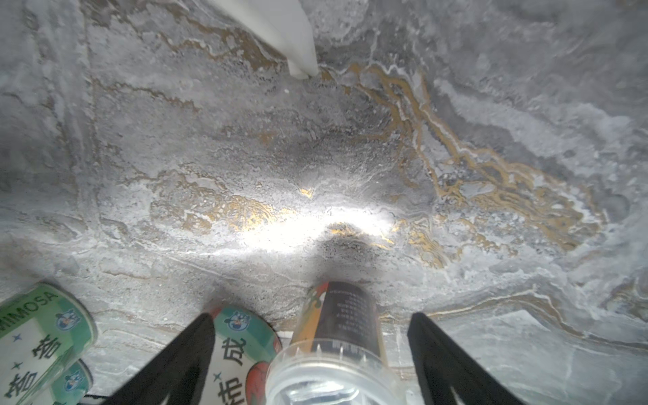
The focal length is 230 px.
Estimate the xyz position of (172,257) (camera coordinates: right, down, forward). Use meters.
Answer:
(-0.114, 0.044, 0.183)

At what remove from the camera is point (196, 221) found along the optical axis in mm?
167

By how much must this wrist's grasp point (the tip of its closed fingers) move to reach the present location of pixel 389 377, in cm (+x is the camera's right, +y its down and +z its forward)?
(3.5, 2.6, 0.9)

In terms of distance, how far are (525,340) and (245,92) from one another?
232 mm

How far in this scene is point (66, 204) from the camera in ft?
0.61

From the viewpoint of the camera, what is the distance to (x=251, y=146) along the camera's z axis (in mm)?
142

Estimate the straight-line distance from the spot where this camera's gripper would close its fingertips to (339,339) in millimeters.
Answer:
32

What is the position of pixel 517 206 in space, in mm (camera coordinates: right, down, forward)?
(113, 4, 126)

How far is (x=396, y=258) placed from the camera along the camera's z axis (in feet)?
0.48

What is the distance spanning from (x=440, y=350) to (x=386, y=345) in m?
0.12

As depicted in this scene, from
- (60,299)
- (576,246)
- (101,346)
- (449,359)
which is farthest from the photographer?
(101,346)

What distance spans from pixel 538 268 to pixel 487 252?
0.03 meters

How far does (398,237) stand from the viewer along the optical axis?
14.3 cm

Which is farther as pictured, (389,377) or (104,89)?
(104,89)

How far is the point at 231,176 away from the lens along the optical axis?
0.495ft

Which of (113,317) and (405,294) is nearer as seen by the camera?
(405,294)

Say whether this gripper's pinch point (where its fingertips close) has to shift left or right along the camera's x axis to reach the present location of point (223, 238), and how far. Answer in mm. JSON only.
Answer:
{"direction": "left", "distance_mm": 67}

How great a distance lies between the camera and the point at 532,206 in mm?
125

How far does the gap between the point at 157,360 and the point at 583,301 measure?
0.22 meters

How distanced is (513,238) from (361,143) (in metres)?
0.10

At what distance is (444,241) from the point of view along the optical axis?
0.455ft

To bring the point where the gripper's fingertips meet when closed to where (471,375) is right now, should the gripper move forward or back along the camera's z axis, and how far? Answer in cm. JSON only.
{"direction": "back", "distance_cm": 3.3}

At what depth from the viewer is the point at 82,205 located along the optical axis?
182 mm

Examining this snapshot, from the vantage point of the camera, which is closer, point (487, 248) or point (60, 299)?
point (487, 248)

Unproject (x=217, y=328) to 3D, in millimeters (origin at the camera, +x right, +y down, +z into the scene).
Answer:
(-71, 90, 168)

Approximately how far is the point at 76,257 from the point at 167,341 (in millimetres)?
108

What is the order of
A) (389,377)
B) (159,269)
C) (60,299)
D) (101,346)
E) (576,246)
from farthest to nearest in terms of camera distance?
1. (101,346)
2. (60,299)
3. (159,269)
4. (576,246)
5. (389,377)
